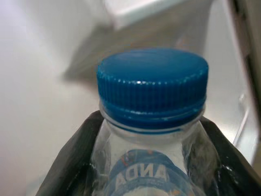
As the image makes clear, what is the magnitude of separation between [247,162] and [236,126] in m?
0.231

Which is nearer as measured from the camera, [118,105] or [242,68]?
[118,105]

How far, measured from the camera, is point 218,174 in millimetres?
62

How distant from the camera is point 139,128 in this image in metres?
0.062

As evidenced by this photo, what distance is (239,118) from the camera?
254 millimetres

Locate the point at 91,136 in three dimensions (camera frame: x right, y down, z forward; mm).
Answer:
(-16, 16, 67)

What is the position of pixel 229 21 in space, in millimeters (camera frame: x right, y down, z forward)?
(126, -98, 214)

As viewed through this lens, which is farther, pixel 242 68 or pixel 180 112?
pixel 242 68

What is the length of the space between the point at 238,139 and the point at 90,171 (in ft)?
0.887

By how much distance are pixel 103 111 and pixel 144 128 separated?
0.063 ft

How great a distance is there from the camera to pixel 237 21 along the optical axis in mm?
212

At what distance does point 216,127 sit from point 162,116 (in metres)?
0.030

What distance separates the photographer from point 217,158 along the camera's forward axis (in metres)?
0.063

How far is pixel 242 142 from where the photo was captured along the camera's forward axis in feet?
0.834

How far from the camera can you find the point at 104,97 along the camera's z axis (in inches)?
2.47

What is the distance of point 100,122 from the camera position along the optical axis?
0.071 m

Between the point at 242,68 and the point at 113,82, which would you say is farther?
the point at 242,68

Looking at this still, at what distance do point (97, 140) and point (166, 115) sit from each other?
0.029 m

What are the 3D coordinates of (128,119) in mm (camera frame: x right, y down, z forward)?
(-1, 8, 61)

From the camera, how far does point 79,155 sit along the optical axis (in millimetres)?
62
